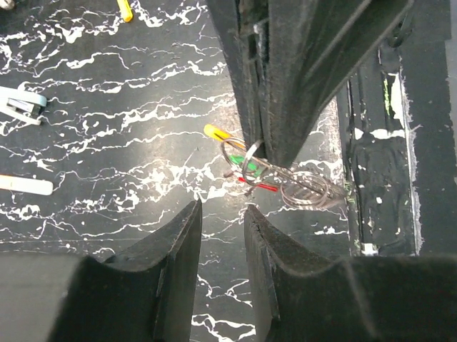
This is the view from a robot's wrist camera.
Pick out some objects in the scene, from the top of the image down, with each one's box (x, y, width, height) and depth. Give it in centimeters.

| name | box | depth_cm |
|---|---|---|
| light blue stapler | [0, 86, 47, 39] | 46.5 |
| white marker | [0, 175, 54, 20] | 47.4 |

